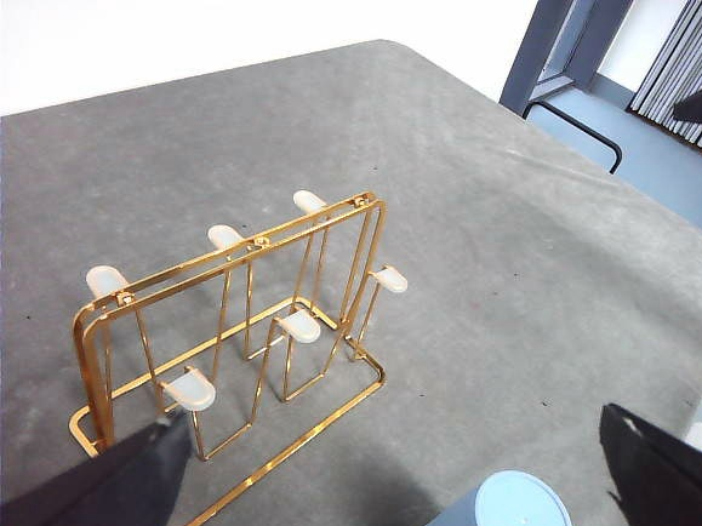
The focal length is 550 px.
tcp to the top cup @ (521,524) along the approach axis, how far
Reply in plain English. It's 13.2 centimetres.
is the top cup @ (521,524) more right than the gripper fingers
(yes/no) Yes
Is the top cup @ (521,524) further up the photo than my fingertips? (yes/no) No.
